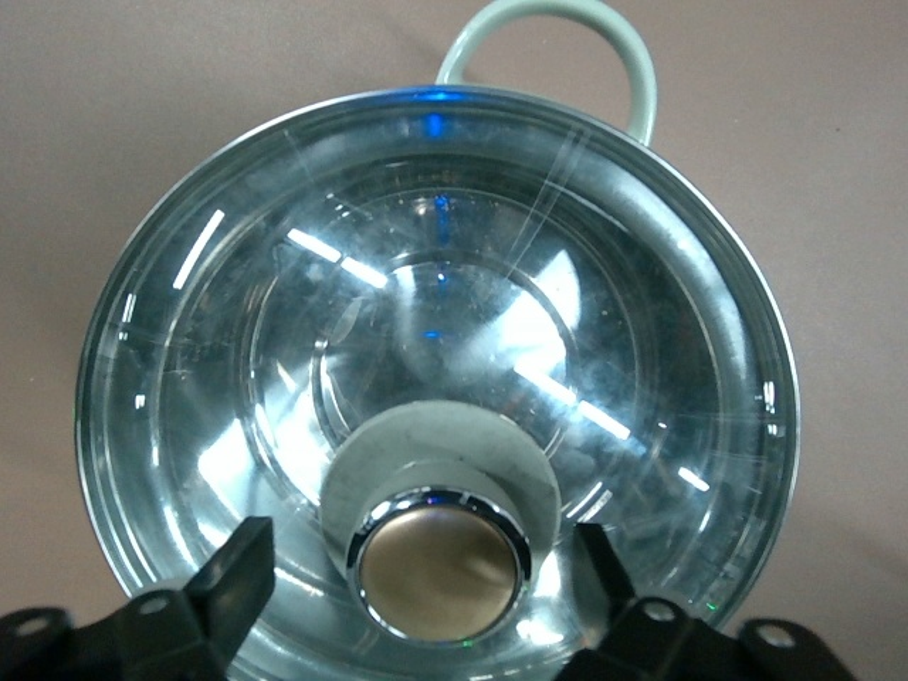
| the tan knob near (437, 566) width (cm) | 4 |
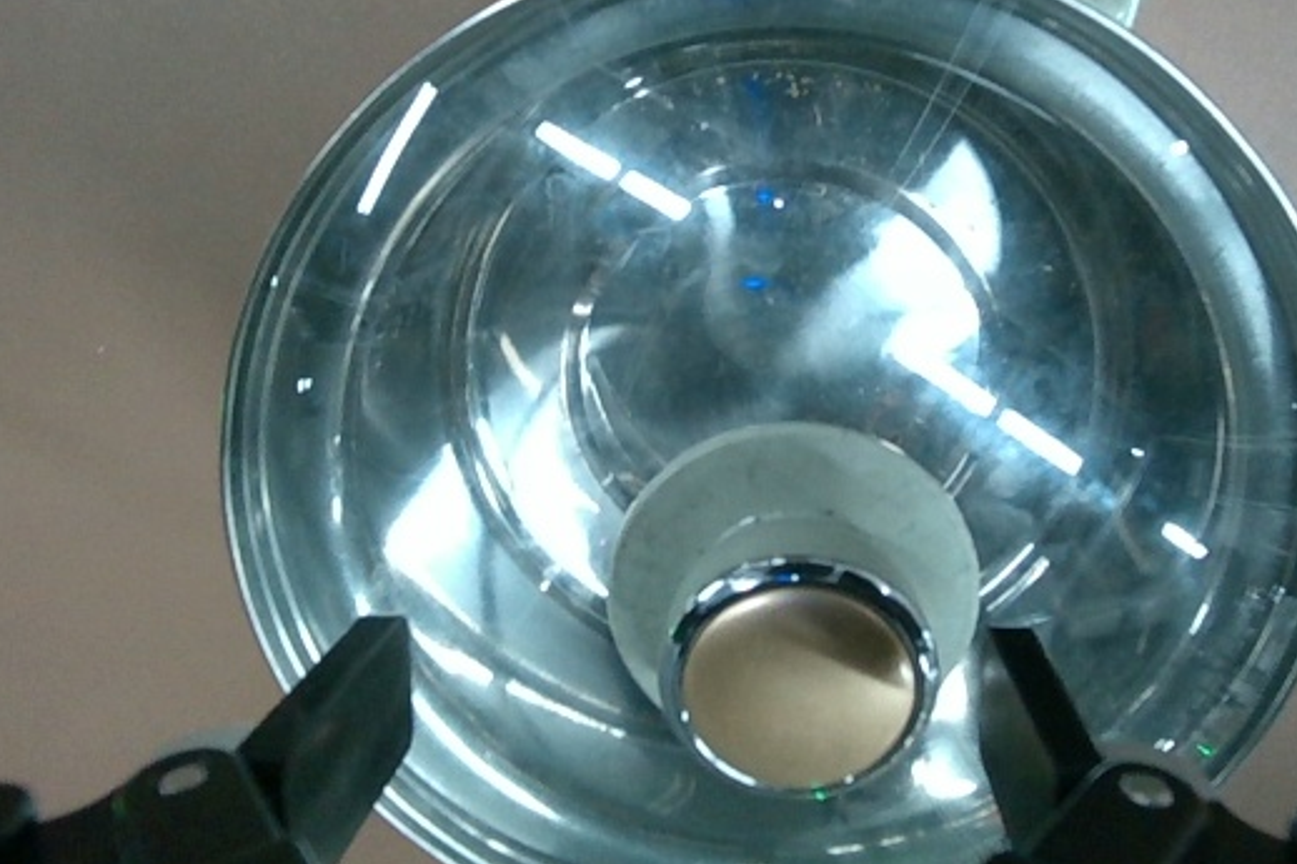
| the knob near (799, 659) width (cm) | 6 |
